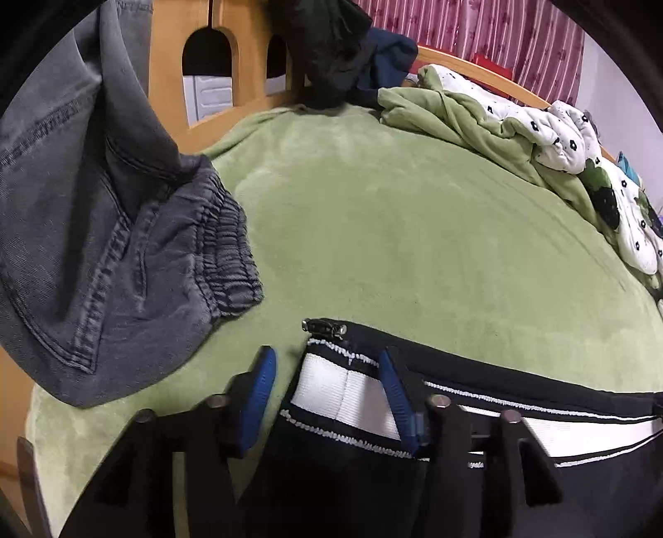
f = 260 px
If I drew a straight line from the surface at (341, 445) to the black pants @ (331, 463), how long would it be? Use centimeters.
1.1
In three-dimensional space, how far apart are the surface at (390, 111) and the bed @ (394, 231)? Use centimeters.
44.7
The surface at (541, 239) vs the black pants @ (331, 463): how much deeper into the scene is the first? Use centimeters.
17.8
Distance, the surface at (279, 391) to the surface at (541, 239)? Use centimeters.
40.2
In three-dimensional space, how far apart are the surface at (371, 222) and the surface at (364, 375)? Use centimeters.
16.6
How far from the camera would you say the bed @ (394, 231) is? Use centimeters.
24.0
